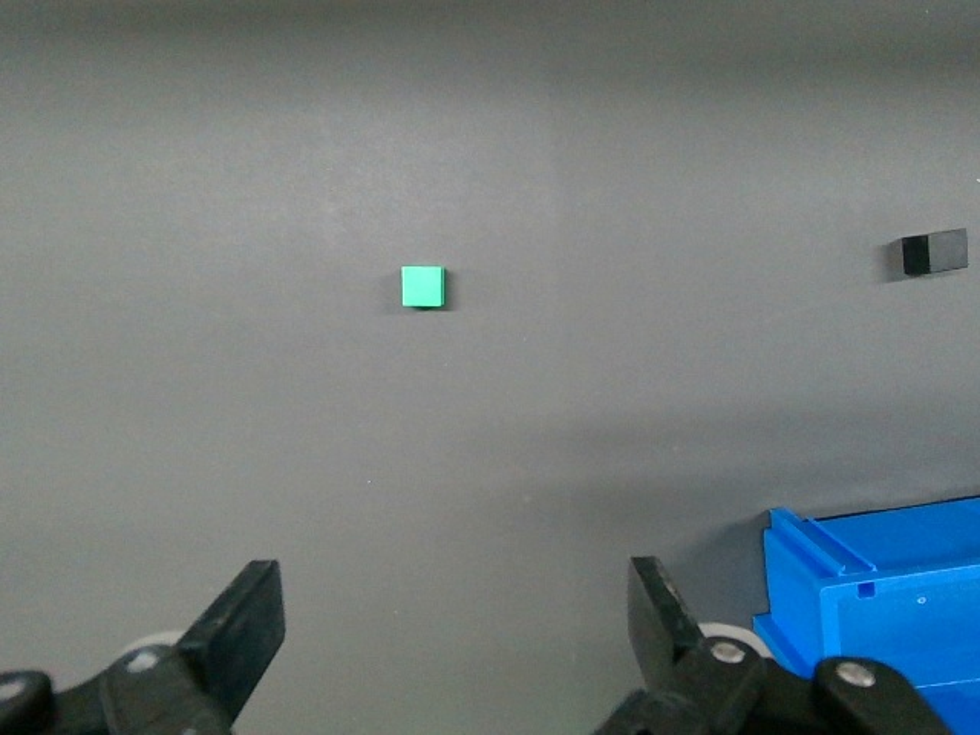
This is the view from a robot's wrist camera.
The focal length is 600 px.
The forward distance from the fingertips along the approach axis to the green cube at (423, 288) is 391 millimetres.
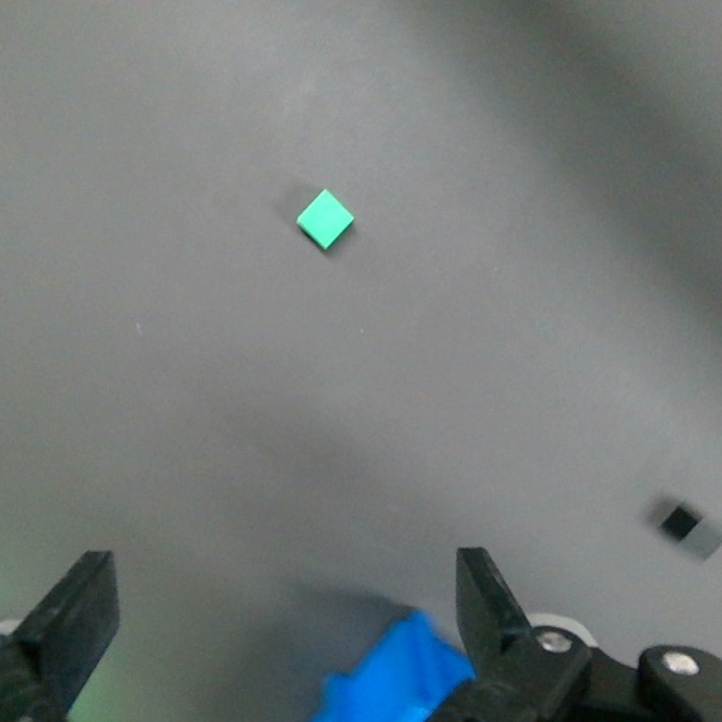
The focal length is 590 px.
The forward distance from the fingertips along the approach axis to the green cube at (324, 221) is 372 millimetres.
